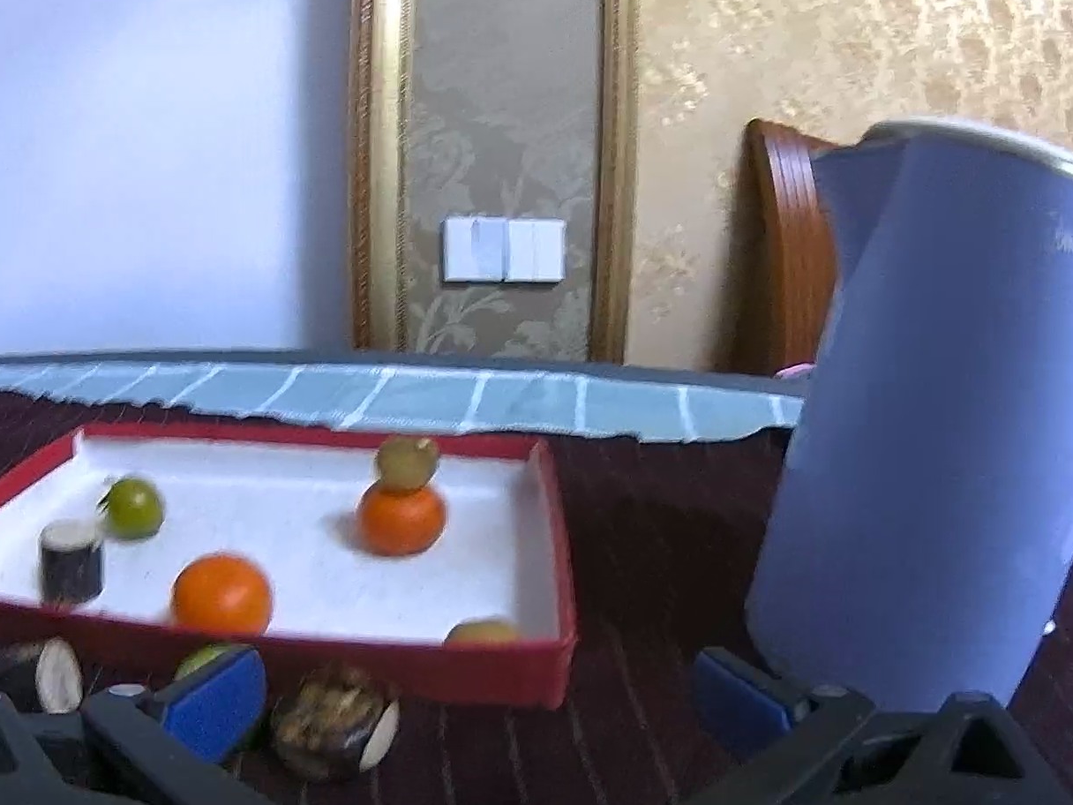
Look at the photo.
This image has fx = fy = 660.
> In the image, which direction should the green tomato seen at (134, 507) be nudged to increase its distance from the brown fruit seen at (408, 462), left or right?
left
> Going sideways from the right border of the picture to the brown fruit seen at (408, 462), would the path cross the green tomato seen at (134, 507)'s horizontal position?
no
